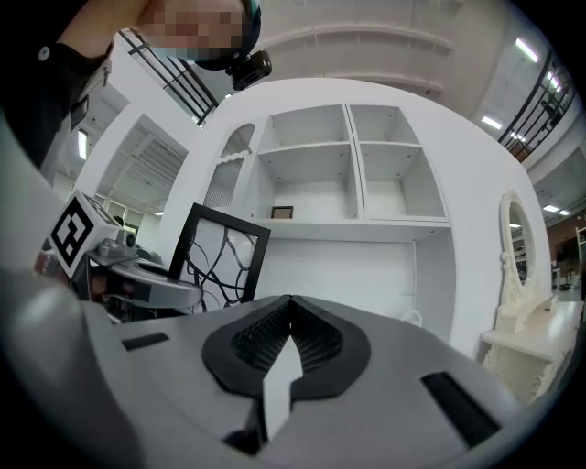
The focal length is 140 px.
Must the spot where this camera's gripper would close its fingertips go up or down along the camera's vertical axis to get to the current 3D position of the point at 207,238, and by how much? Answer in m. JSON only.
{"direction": "up", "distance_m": 0.044}

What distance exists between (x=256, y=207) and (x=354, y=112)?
0.68m

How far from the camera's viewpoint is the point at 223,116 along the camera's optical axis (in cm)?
143.2

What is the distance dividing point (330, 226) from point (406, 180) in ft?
1.55

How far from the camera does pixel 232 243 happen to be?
17.4 cm

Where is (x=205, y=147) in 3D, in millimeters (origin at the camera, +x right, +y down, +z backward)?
(-994, -948, -1279)

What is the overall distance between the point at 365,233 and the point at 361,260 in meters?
0.18

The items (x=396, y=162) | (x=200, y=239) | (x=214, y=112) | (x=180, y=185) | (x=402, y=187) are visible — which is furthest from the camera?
(x=214, y=112)

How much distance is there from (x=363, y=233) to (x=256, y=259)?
39.4 cm

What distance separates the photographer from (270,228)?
0.51 metres

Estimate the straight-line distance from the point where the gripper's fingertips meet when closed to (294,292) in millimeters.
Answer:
555

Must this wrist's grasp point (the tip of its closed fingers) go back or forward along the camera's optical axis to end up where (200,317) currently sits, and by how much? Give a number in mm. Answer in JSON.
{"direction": "back", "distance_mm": 50}

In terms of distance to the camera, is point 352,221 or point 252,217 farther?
point 252,217

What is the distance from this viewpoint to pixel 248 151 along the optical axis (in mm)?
552

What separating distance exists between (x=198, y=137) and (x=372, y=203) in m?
2.23

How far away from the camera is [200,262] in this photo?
0.500 feet

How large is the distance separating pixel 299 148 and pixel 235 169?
288 millimetres

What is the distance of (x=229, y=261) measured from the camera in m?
0.17

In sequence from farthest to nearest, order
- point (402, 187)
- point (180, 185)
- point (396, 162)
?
point (180, 185)
point (402, 187)
point (396, 162)

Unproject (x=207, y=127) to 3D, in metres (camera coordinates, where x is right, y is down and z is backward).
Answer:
(-1.203, -1.455, -1.490)

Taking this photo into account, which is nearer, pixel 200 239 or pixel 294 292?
pixel 200 239

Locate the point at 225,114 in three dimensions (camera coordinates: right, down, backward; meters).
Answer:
(-0.924, -1.611, -1.449)

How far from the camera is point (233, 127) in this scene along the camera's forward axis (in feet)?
2.22

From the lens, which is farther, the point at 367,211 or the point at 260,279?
the point at 260,279

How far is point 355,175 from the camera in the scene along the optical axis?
0.41 m

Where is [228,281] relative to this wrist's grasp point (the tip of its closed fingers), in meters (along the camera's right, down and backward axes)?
(-0.078, 0.013, -0.060)

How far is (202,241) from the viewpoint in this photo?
15.6cm
